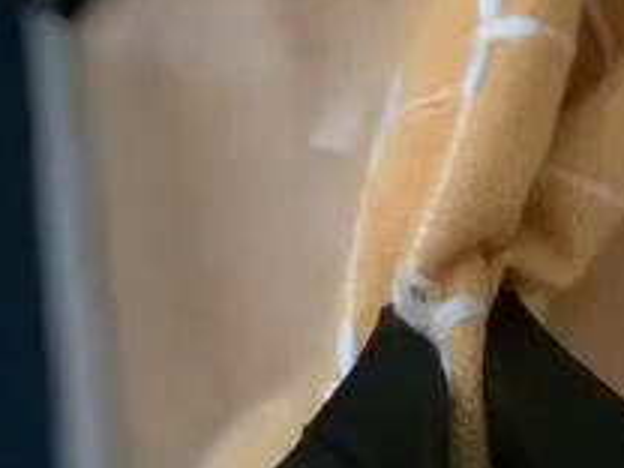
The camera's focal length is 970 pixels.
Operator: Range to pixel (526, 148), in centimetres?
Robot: 10.4 centimetres.
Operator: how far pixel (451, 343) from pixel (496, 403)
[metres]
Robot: 0.010 metres.
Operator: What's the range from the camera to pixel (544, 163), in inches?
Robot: 4.5 inches.
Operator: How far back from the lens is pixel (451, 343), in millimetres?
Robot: 89 millimetres.
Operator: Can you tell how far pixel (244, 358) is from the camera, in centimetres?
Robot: 38.6 centimetres.
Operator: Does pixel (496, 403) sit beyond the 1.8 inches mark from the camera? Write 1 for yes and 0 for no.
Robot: 1
